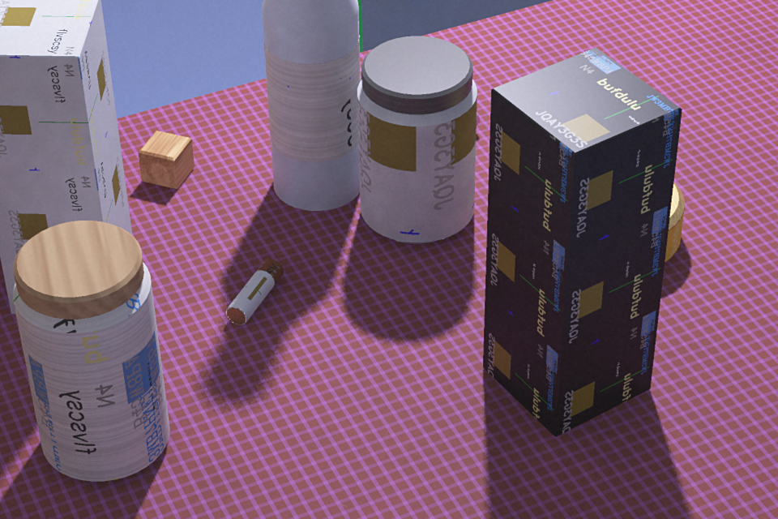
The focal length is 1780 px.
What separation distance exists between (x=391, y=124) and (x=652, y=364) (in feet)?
0.703

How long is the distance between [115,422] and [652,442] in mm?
300

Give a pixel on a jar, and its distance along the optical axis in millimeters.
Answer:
(91, 349), 915 millimeters

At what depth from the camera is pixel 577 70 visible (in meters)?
0.936

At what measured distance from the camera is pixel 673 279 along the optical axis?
1.112 m

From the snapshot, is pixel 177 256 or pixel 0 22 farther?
pixel 177 256

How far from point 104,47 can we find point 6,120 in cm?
7.6

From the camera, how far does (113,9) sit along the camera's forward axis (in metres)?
2.656

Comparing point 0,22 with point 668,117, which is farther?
point 0,22

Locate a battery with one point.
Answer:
(254, 292)

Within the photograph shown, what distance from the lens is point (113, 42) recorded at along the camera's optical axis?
2.586m

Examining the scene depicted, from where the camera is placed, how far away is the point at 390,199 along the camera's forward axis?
111.6 centimetres

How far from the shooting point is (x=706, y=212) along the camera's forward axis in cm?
116.3

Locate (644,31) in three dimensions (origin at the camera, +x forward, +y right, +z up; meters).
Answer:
(1.332, 0.192, 0.171)

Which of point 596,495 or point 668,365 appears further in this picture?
point 668,365

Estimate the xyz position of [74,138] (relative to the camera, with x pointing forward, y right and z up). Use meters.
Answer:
(1.004, -0.178, 0.068)

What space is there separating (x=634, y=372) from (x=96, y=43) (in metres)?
0.360

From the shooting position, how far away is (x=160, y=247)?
3.746 ft

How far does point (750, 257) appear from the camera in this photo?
1.127 m
